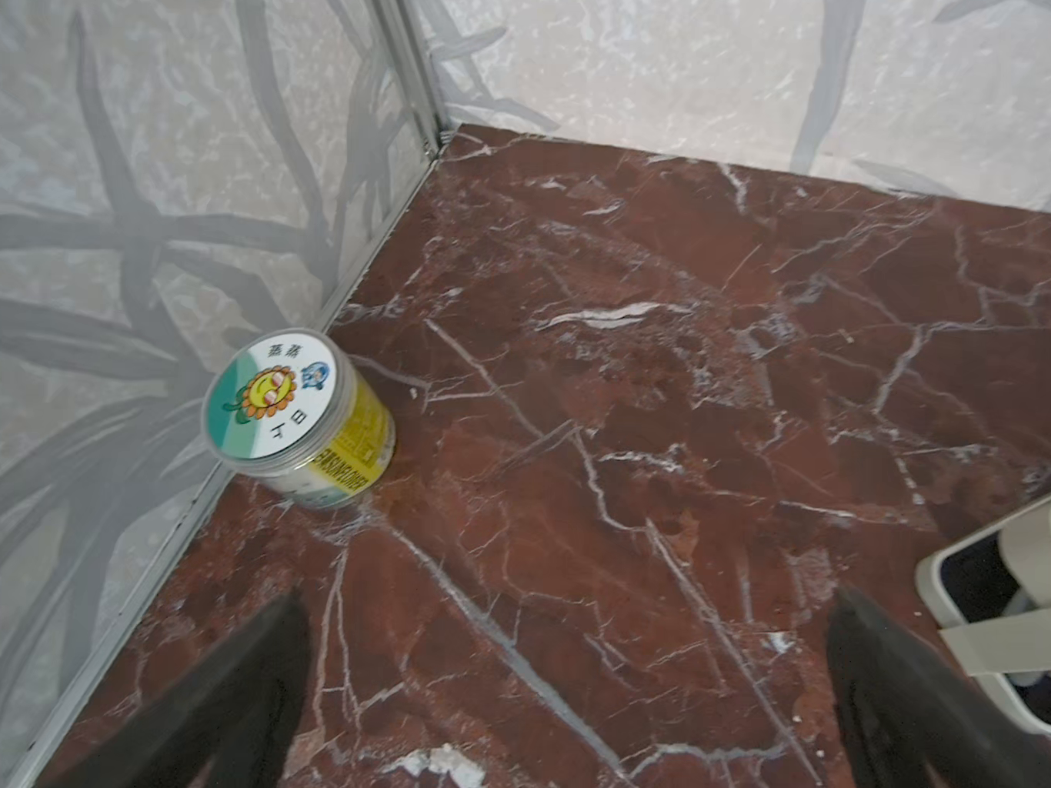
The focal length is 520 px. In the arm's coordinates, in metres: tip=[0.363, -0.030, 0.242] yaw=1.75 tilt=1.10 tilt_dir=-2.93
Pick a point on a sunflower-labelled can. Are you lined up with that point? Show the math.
Sunflower-labelled can: at (298, 422)
Where the gripper would land if it went straight down: (589, 690)
Gap right in the image: about -0.156 m
Gap up in the image: about 0.113 m
Image right, in the arm's axes = (cos(yaw), sin(yaw)) = (cos(1.75), sin(1.75)) = (-0.178, 0.984)
Image up, in the arm's axes = (-sin(yaw), cos(yaw)) = (-0.984, -0.178)
Move = gap right * image right + gap up * image up = -0.156 * (-0.178, 0.984) + 0.113 * (-0.984, -0.178) = (-0.083, -0.174) m
Goal = tip + move = (0.363, -0.030) + (-0.083, -0.174) = (0.280, -0.204) m
Length of the move = sqrt((-0.083)^2 + (-0.174)^2) = 0.193 m
Lined up (within 0.02 m)? 0.193 >= 0.02, so no
